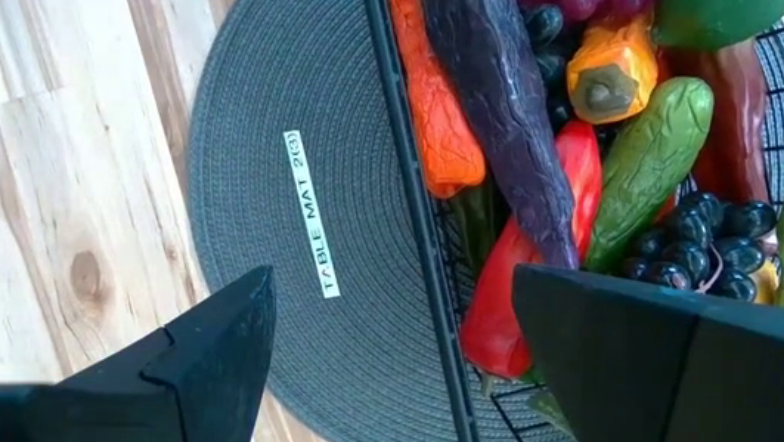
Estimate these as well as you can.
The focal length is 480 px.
Width-wise, the green cucumber located at (660, 139) comes in at 3 cm.
Tip to tip, the green cucumber located at (660, 139) measures about 8 cm.
